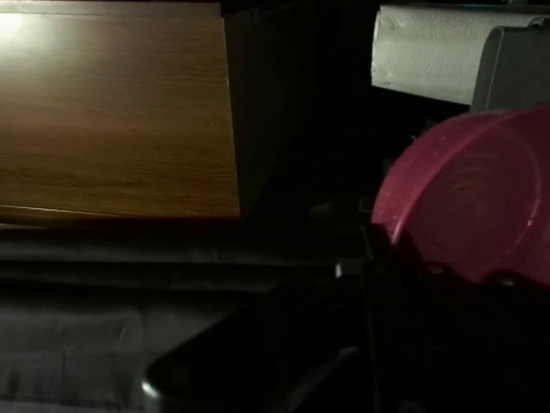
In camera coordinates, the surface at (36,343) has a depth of 53.2 centimetres.
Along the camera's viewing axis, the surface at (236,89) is 70.4 centimetres out.
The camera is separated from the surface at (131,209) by 82.2 centimetres.
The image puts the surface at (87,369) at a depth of 51.3 centimetres.
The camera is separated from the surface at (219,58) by 65.3 centimetres.
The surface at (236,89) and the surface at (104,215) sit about 36.6 centimetres from each other.
